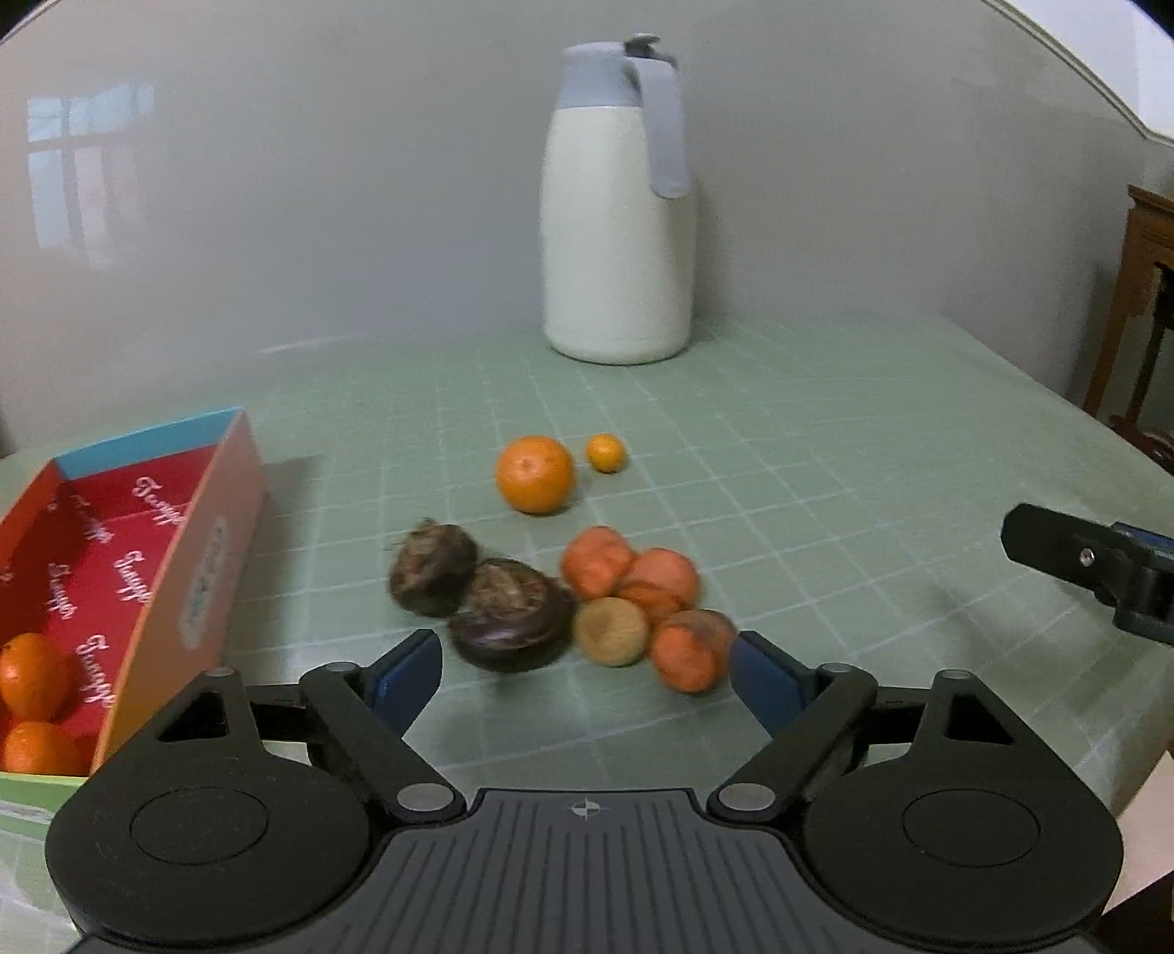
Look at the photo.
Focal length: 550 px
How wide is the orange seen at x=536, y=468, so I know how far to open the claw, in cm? 3.9 cm
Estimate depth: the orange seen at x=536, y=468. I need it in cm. 26.2 cm from the camera.
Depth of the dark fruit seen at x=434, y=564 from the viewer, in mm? The depth is 206 mm.
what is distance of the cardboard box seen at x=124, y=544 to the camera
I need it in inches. 10.0 in from the camera.
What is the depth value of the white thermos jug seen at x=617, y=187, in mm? Around 347 mm.
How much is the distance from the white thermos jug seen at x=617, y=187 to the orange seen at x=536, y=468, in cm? Straight line: 23.3 cm.
